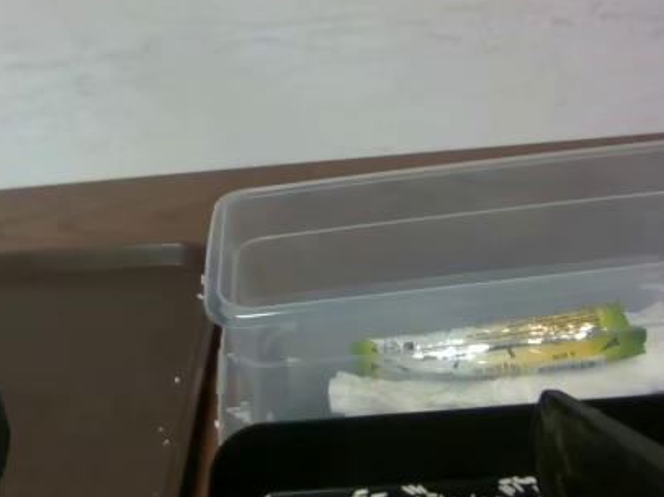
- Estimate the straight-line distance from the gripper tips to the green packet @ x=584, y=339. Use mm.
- It measures 222 mm.
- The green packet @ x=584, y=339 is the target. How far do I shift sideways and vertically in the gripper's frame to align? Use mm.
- Move the gripper 154 mm right and 76 mm down.
